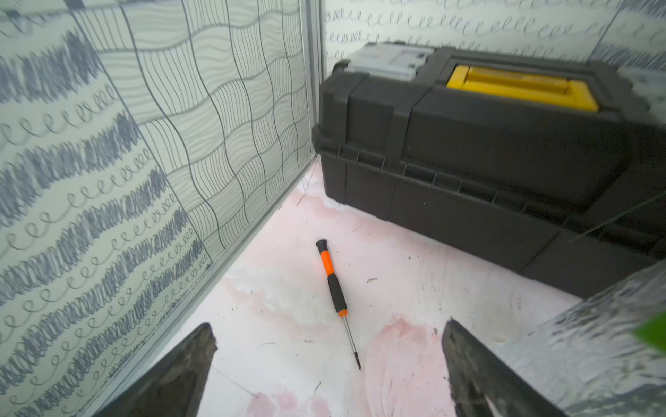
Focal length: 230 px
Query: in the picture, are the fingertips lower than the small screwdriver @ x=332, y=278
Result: yes
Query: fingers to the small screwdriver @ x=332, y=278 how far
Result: roughly 19.2 centimetres
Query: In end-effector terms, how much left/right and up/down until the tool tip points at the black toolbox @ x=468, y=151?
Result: 13.7 centimetres to the right, then 2.7 centimetres up
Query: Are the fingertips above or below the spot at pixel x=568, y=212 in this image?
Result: below
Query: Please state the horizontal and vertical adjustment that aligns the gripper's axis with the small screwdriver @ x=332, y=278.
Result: 0.4 centimetres to the right, then 11.6 centimetres down
